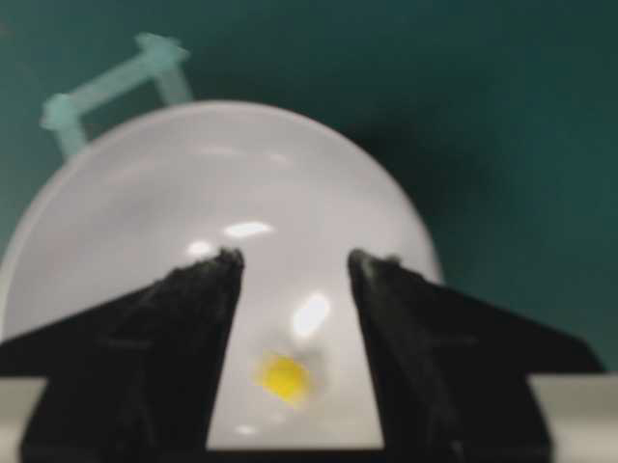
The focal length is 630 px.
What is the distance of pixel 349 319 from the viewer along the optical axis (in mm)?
264

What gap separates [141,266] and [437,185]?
13.0 cm

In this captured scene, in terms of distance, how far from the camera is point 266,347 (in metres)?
0.273

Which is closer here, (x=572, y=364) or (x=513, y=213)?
(x=572, y=364)

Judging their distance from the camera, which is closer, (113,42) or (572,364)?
(572,364)

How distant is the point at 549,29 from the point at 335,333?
15.6 cm

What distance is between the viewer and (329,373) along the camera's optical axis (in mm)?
266

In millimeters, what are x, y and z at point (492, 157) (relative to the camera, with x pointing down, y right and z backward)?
(-35, 78, -262)

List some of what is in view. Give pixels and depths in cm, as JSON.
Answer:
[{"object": "block", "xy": [282, 377], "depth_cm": 26.9}, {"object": "bowl", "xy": [146, 193], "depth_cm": 25.1}]

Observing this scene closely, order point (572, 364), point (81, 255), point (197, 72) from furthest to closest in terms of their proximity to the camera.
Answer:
point (197, 72)
point (81, 255)
point (572, 364)

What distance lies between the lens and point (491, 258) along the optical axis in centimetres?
25.8

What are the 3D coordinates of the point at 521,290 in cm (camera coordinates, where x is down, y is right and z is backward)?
(2.0, 8.8, -25.5)

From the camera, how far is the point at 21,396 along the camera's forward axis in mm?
75

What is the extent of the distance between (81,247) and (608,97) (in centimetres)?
21.9

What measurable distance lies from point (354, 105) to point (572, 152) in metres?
0.092

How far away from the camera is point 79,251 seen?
0.798ft

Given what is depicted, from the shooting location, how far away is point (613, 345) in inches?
9.75

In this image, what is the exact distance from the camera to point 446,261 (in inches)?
10.29
